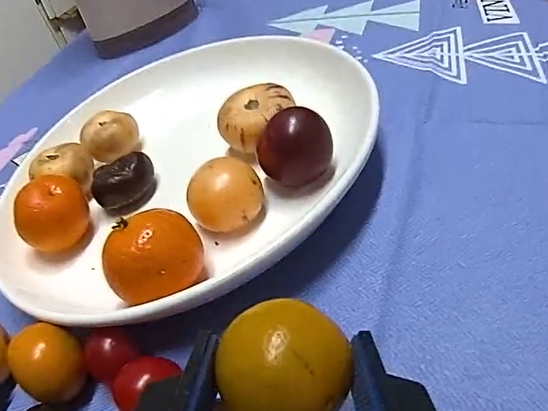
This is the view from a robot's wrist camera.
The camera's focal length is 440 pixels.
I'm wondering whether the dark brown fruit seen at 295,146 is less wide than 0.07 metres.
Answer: yes
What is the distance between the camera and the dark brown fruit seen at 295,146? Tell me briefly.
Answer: About 0.205 metres from the camera.
